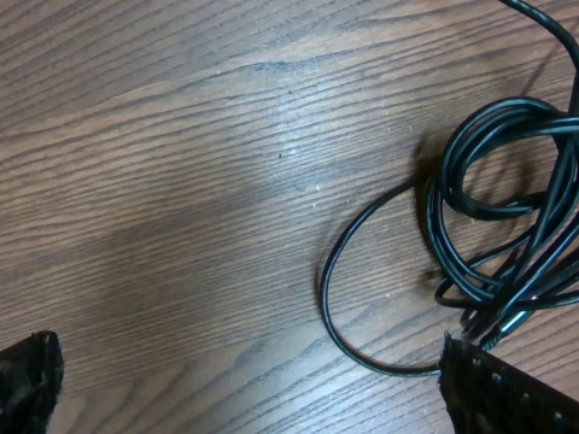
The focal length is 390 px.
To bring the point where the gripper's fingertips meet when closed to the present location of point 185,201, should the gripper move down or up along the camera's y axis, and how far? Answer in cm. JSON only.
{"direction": "up", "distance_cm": 4.3}

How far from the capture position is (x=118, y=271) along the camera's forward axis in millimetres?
228

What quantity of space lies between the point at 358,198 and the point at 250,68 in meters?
0.099

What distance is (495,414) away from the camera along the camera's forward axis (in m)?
0.080

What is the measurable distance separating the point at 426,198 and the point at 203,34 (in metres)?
0.158

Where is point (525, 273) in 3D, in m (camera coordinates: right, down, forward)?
(0.106, 0.025, 0.184)

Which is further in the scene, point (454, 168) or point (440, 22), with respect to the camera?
point (440, 22)

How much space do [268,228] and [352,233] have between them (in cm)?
4.9

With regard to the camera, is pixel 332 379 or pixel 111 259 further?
pixel 332 379

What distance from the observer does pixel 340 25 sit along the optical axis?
226 millimetres

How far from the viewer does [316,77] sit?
228 mm

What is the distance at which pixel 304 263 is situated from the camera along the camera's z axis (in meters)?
0.240

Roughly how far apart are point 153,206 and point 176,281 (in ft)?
0.155

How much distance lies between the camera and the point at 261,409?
24.9 cm

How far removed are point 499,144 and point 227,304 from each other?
171 millimetres

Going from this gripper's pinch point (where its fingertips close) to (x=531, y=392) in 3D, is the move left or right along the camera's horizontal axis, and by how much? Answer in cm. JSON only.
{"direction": "right", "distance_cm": 5.1}

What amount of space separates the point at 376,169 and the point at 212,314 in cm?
13.2

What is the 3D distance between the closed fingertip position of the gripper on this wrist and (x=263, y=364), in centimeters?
16.2

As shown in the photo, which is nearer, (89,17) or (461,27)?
(89,17)

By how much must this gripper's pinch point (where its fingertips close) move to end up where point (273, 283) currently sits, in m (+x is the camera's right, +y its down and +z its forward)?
(-0.002, 0.007, 0.145)

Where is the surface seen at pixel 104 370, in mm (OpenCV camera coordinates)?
(-115, 96, 234)

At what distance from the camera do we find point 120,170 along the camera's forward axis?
22.1 centimetres

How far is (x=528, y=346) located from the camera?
0.265m

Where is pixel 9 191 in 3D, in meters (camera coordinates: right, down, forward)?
(-0.163, -0.015, 0.215)

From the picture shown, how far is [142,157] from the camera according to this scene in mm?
222
